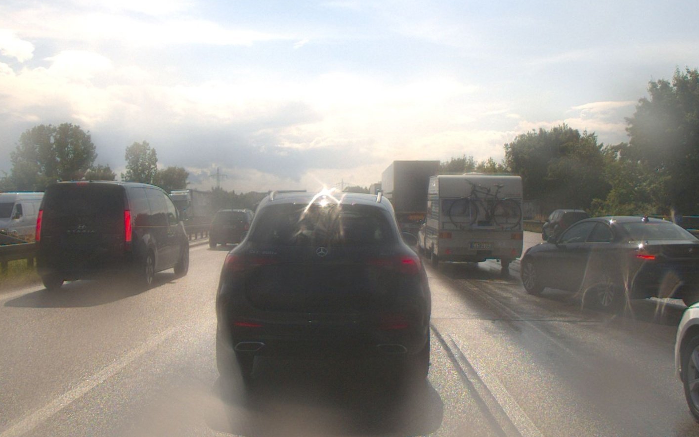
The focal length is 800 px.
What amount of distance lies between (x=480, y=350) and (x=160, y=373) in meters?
3.47

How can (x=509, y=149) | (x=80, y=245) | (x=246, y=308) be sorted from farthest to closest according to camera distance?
(x=509, y=149) > (x=80, y=245) > (x=246, y=308)

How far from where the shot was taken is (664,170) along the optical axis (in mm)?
47996

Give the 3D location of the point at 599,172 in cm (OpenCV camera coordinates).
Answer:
(2016, -356, 6496)

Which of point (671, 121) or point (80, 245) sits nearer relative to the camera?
point (80, 245)

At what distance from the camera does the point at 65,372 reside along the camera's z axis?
24.0ft

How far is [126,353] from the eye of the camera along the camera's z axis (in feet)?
27.5

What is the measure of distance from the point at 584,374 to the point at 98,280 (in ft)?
30.1

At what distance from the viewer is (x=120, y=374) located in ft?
23.7

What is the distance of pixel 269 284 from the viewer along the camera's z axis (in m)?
6.33

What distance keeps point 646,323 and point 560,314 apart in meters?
1.27

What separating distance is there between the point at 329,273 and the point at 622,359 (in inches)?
146

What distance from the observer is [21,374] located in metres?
7.19

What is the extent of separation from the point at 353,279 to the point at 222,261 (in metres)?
1.04

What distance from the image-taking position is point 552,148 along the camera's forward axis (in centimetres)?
7202

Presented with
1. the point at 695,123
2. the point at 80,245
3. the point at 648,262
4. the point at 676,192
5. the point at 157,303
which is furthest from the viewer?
the point at 676,192

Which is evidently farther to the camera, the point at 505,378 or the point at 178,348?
the point at 178,348

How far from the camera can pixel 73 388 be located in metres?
6.75

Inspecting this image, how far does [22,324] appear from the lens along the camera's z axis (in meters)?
10.6

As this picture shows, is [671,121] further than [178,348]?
Yes

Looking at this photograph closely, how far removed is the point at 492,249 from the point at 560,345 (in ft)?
36.0

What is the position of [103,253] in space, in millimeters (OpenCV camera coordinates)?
(-4272, 577, 13764)

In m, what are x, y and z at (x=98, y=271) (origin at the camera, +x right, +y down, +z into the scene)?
(-4.36, 0.88, 13.74)
